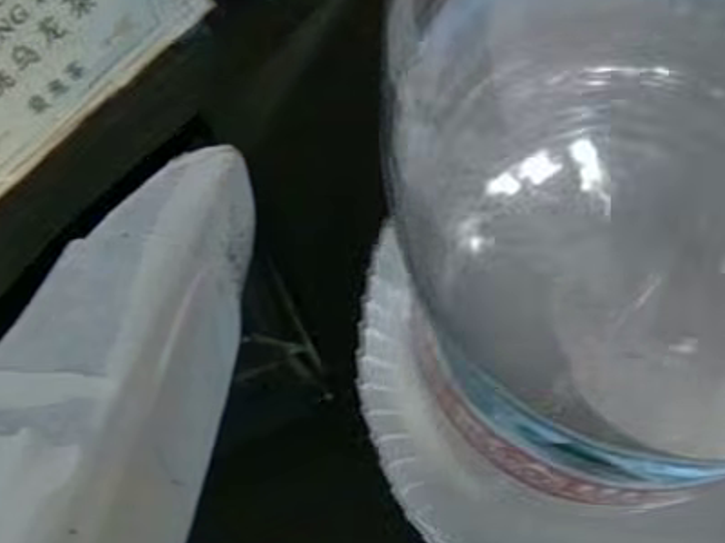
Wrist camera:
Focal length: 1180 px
quick check: the surface at x=13, y=102 or the surface at x=307, y=487 closer to cam?
the surface at x=13, y=102
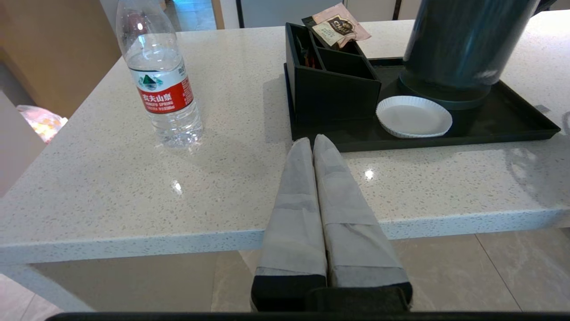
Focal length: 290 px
quick check: the bottle at x=163, y=85 or the surface at x=369, y=105 closer to cam?
the bottle at x=163, y=85
